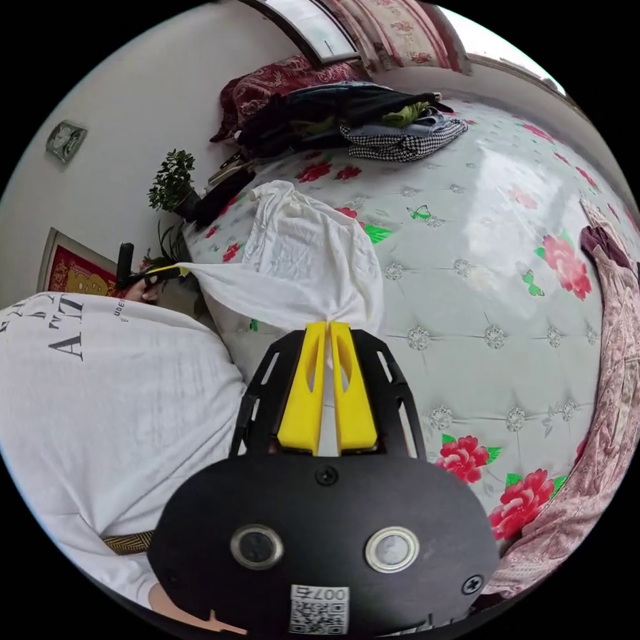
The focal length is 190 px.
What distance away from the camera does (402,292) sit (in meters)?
0.28

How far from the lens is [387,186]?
0.38 meters

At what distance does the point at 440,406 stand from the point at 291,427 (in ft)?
0.77

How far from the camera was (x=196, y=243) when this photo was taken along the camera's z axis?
0.79 metres

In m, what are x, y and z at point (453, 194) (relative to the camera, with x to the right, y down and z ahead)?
(0.284, -0.272, 0.299)

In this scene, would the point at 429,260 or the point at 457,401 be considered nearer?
the point at 457,401

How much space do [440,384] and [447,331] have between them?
0.07m

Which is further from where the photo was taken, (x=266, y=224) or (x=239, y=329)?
(x=266, y=224)

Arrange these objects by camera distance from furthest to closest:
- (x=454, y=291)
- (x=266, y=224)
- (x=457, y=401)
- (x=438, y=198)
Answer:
(x=266, y=224)
(x=438, y=198)
(x=454, y=291)
(x=457, y=401)

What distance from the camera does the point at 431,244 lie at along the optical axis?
0.935 ft

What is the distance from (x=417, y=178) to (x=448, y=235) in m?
0.21

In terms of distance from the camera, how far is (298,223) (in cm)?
43.1

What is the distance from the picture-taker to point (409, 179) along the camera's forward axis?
362 mm

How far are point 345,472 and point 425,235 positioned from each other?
14.56 inches

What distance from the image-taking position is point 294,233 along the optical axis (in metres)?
0.43

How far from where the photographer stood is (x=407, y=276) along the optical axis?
286mm

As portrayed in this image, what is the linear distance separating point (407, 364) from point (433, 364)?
0.119 ft

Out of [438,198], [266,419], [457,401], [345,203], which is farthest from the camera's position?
[345,203]

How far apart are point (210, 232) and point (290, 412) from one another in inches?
37.72

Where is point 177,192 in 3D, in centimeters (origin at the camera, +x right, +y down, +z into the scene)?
(-86.1, -78.6, 81.5)

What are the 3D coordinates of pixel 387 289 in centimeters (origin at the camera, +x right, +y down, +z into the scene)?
(10.9, -5.0, 29.4)

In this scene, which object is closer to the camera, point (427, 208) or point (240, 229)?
point (427, 208)

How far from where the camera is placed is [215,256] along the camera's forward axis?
615 mm
